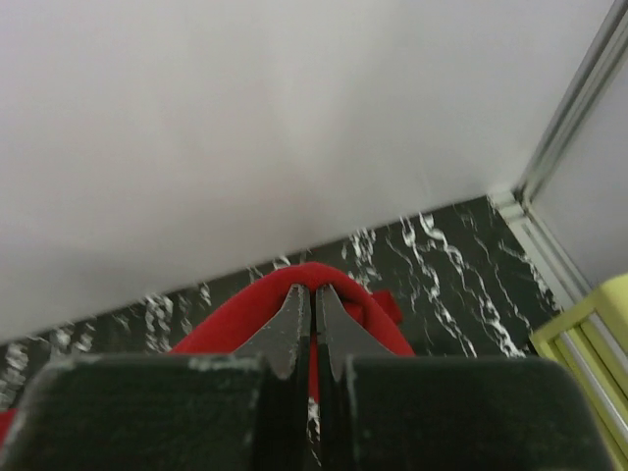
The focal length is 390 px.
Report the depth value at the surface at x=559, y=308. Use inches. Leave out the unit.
22
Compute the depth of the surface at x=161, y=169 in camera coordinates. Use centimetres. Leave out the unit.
42
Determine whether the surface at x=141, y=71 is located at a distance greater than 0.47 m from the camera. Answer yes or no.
No.
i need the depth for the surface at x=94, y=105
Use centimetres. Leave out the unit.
34
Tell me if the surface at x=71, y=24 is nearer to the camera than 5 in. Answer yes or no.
No.
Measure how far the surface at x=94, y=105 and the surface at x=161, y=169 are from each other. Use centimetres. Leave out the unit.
10
